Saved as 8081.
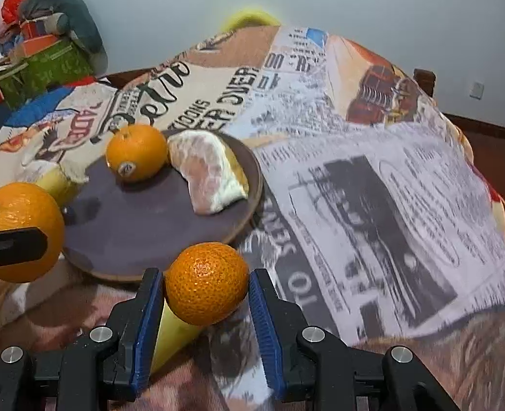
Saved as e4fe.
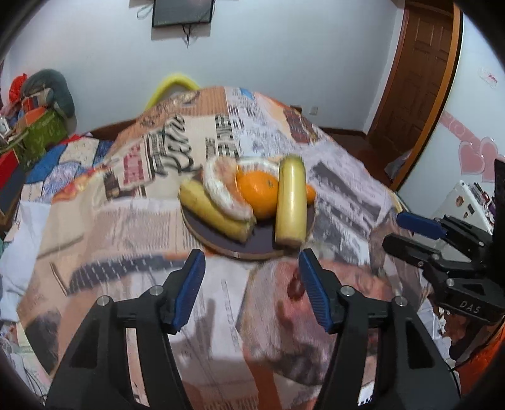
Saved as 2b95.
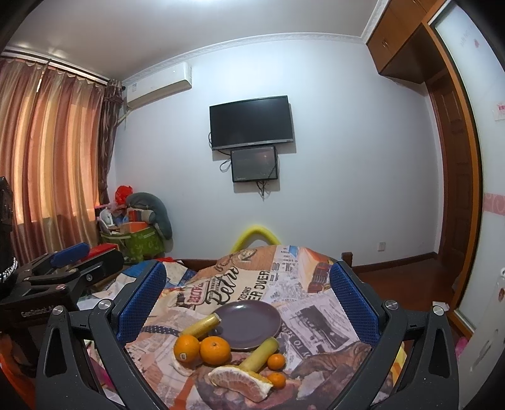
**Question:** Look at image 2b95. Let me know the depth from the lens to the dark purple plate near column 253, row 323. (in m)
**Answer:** approximately 0.449m

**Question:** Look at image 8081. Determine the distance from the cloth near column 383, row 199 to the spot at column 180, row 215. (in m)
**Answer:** approximately 0.183m

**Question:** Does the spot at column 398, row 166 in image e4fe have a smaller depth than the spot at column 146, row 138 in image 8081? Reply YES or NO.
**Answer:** NO

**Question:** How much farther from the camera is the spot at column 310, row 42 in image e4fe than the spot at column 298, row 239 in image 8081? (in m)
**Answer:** 0.912m

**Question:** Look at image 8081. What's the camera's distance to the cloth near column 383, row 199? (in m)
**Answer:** approximately 0.260m

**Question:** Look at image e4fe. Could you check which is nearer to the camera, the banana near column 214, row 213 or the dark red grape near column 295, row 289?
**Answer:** the dark red grape

